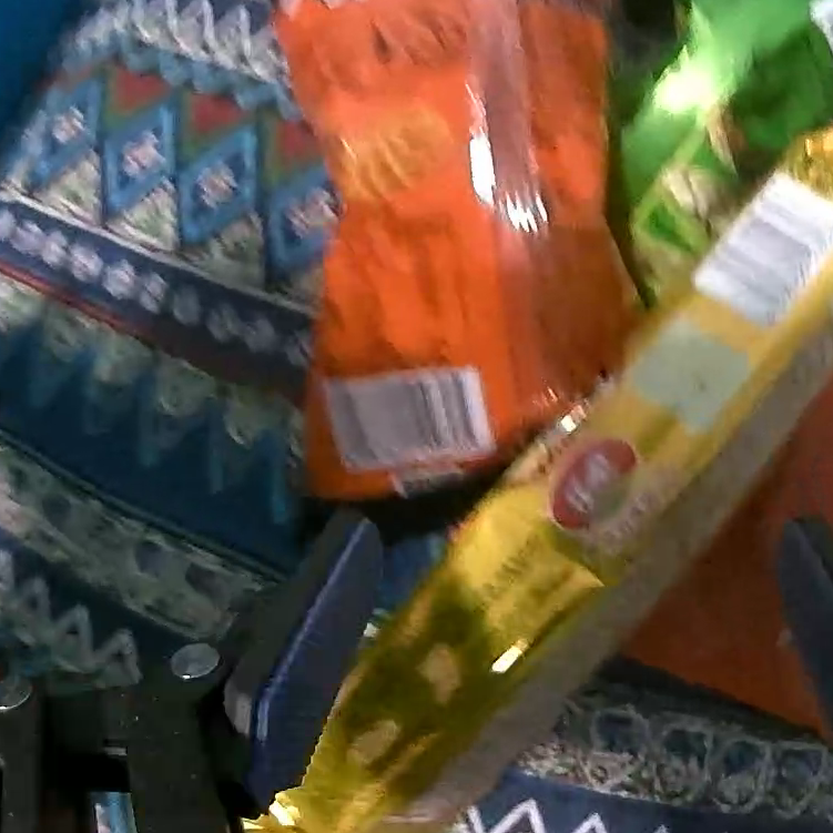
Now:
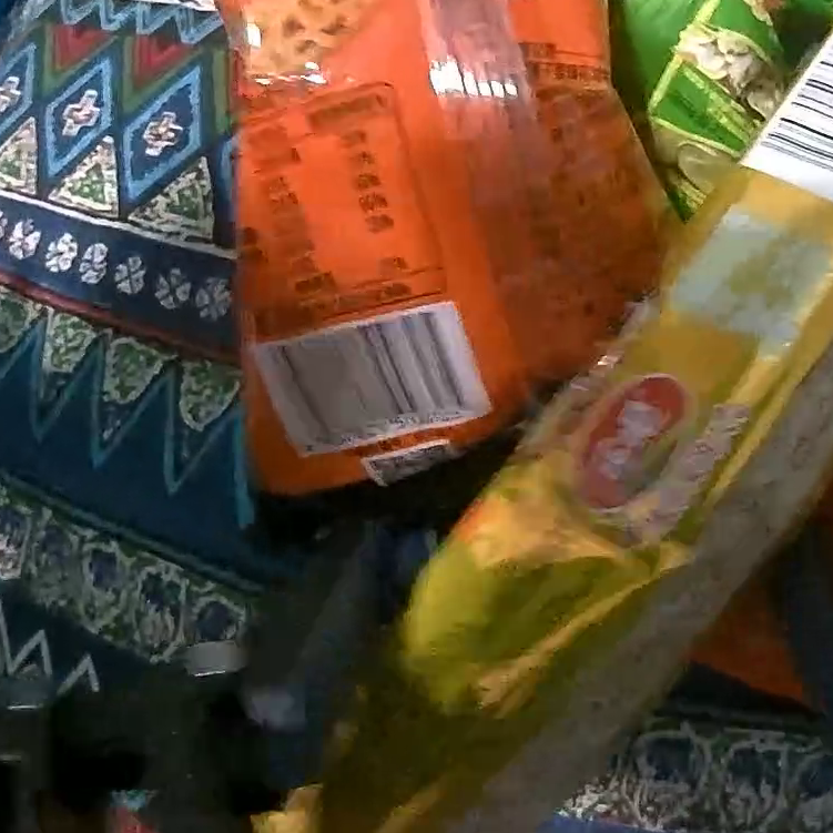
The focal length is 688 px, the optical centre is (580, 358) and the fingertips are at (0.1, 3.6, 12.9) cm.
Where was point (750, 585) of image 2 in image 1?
[683, 590]
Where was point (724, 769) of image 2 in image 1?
[660, 744]
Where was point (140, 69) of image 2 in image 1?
[198, 123]
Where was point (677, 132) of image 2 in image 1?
[651, 242]
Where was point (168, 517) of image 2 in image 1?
[209, 516]
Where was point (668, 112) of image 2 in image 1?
[646, 226]
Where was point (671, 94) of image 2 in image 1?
[649, 215]
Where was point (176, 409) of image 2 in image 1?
[224, 425]
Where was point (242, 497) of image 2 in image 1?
[277, 503]
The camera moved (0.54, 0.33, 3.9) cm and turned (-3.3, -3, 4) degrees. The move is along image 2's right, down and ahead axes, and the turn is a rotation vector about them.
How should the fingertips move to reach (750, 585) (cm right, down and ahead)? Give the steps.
In image 1: (683, 590)
Lens distortion: significant, but it mostly cancels in the depth
Corrected for the turn = (683, 590) rotated by (3.3, 3, -4) degrees = (733, 540)
Parallax in y = 540 - 585 = -45 px
Pixels from centre = 540 - 358 = 182 px
Depth = (focal length · move down - pixels from centre · move ahead) / parallax = (688 · 0.33 - 182 · 3.9) / (-45) = (227.04 - 709.8) / (-45) = -482.76 / (-45) = 10.7 cm
Right of the camera ≈ 2.8 cm
Down from the camera ≈ 3.8 cm
From the fingertips = (right, down, depth) - fingertips = (2.8, 3.8, 10.7) - (0.1, 3.6, 12.9) = (2.7, 0.2, -2.2) cm
Would closing now pinch that exact spot? maybe
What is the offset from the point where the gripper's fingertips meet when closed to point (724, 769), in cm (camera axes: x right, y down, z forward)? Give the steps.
In image 1: (660, 744)
Lens distortion: significant, but it mostly cancels in the depth
Corrected for the turn = (660, 744) rotated by (3.3, 3, -4) degrees = (719, 689)
Parallax in y = 689 - 769 = -80 px
Pixels from centre = 689 - 358 = 331 px
Depth = (focal length · move down - pixels from centre · move ahead) / parallax = (688 · 0.33 - 331 · 3.9) / (-80) = (227.04 - 1290.9) / (-80) = -1063.86 / (-80) = 13.3 cm
Right of the camera ≈ 3.2 cm
Down from the camera ≈ 9.3 cm
From the fingertips = (right, down, depth) - fingertips = (3.2, 9.3, 13.3) - (0.1, 3.6, 12.9) = (3.1, 5.7, 0.4) cm
Would closing now pinch that exact spot? no
